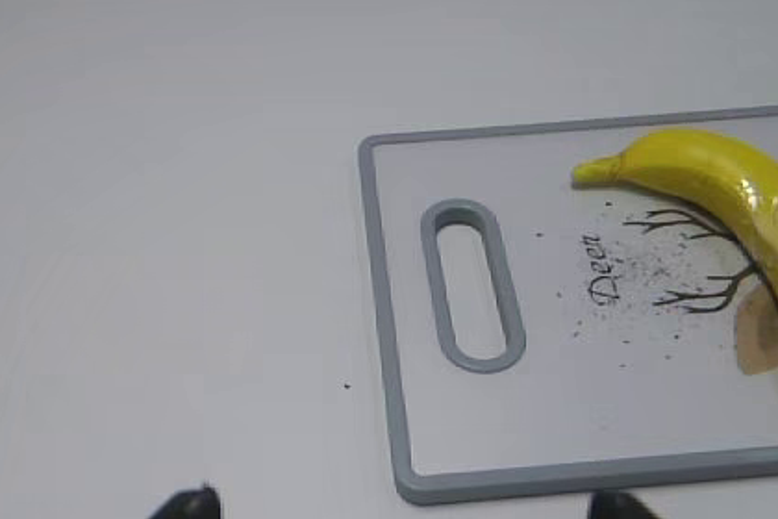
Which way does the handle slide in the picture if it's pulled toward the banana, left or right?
Right.

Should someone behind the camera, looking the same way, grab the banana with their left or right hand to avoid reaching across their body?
Right.

